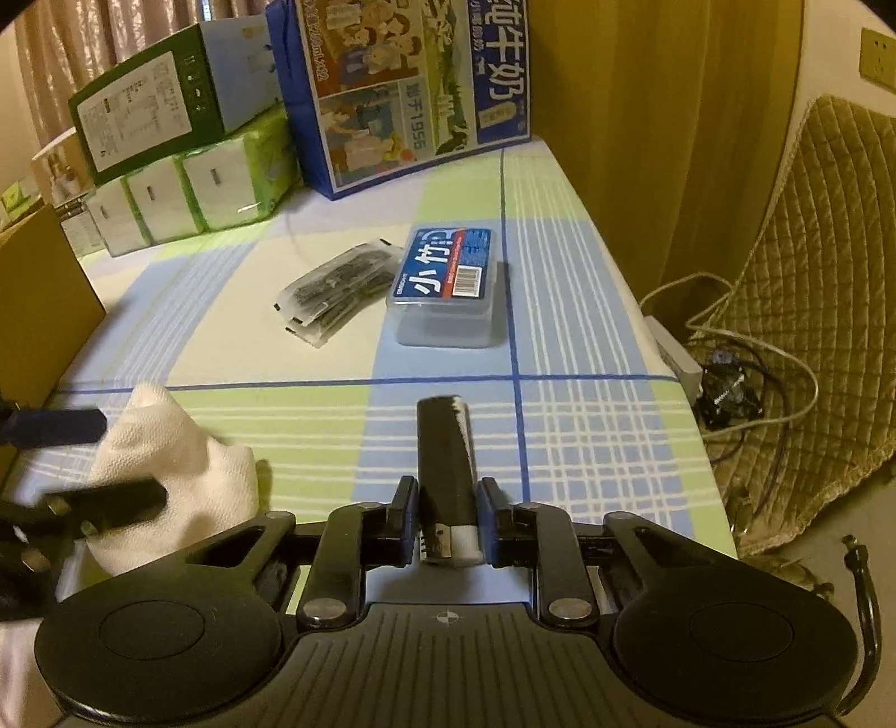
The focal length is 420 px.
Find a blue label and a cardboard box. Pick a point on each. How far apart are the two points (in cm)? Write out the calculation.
Blue label: at (446, 264), depth ≈ 23.1 cm
Cardboard box: at (197, 84), depth ≈ 25.6 cm
Offset across the image ≈ 30.8 cm
Depth offset = 25.6 − 23.1 = 2.5 cm
Distance = √(offset across the image² + depth offset²) = √(30.8² + 2.5²) = 30.9 cm
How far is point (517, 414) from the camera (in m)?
0.200
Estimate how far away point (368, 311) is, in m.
0.259
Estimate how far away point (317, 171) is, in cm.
37.2
